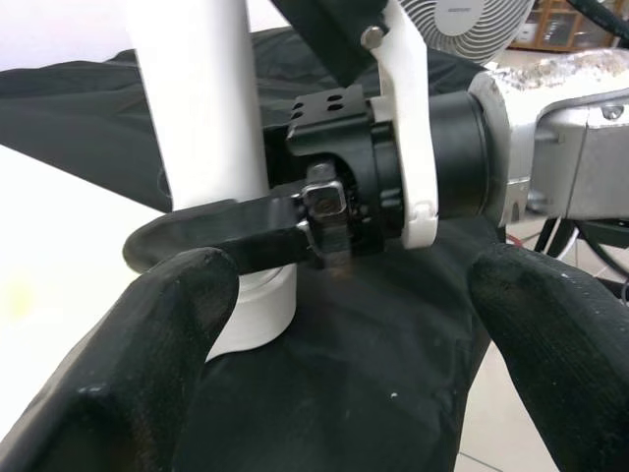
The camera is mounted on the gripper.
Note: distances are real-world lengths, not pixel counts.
What's the spatial distance between the point at x=425, y=170 and the point at x=278, y=383? Round it. Tell me briefly. The distance is about 12 cm.
How distant is the point at x=583, y=303 from the point at x=172, y=249? Round it. Tell me briefly. About 11 cm.
The point at x=172, y=249 closer than the point at x=278, y=383? Write 1 for yes and 0 for no. 1
How far do you reckon the point at x=504, y=205 is from the point at x=415, y=441? Round it. Tell me briefly. They're about 10 cm apart.
At what distance from the camera does the point at x=415, y=441 appear? Round it. Tell me briefly. 17 cm or so.
How far off is the point at x=586, y=160 from whoever took this picture? Round it. Tell me briefly. Roughly 12 cm.
